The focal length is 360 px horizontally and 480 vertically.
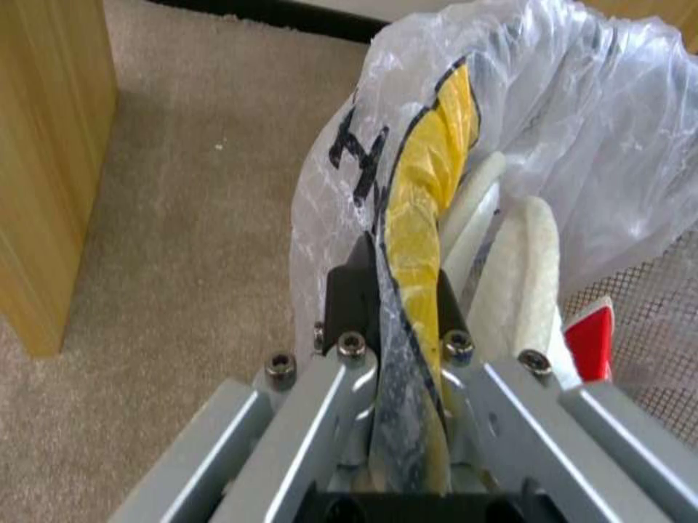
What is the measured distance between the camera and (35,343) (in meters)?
0.38

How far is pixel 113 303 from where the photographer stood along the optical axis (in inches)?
17.40

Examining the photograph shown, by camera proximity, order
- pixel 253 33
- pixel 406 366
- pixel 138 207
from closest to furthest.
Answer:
pixel 406 366 < pixel 138 207 < pixel 253 33

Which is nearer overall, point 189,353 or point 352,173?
point 352,173

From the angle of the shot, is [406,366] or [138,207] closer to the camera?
[406,366]

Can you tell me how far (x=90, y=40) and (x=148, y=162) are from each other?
0.14 m

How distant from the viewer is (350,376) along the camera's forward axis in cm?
9.4

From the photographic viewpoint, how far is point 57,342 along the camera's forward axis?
0.40 meters

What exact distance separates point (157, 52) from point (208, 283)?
0.45 m

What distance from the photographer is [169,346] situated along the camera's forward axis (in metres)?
0.43

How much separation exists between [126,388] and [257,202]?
0.28m

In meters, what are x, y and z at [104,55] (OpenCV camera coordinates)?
(-0.388, -0.252, 0.559)

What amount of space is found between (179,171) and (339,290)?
54.8 centimetres

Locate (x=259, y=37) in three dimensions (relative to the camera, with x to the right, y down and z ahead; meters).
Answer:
(-0.212, -0.412, 0.848)

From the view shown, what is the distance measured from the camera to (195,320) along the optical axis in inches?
18.09

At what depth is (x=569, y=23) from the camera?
6.38 inches

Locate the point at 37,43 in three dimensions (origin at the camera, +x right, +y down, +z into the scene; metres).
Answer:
(-0.313, -0.168, 0.353)

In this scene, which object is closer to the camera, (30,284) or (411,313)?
(411,313)

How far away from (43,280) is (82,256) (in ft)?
0.32

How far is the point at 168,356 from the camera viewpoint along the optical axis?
42.9 centimetres

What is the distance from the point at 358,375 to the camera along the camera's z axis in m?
0.10

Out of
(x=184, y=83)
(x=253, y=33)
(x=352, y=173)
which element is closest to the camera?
(x=352, y=173)

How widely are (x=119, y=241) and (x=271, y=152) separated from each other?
0.28 m
